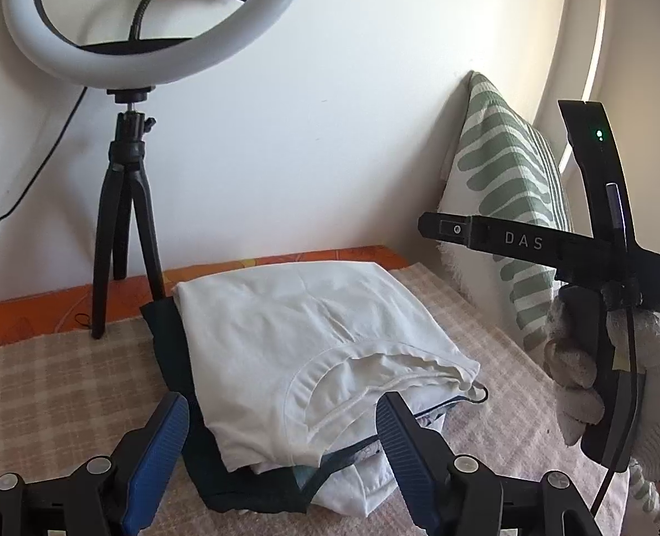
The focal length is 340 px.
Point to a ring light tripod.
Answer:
[129,150]

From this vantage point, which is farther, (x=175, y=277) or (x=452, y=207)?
(x=452, y=207)

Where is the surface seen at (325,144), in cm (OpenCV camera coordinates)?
(-0.3, -17.1, 44.9)

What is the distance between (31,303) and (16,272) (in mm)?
40

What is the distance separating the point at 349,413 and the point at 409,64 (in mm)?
494

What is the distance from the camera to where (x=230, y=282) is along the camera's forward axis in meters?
0.28

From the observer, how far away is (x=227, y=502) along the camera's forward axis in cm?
14.3

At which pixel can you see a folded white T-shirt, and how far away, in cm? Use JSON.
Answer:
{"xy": [311, 339], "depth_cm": 25.0}

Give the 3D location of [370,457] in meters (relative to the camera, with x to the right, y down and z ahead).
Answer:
(0.033, 0.134, 0.216)

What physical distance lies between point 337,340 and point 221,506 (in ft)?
0.49

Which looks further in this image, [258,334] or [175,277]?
[175,277]

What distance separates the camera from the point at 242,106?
0.34 meters

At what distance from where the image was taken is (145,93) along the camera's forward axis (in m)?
0.22

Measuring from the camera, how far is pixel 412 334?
304 mm

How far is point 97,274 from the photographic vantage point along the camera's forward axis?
9.77 inches

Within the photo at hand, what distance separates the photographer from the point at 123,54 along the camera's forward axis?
0.608 feet

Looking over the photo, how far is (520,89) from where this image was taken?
71.1 centimetres

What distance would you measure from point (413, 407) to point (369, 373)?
4.4 cm
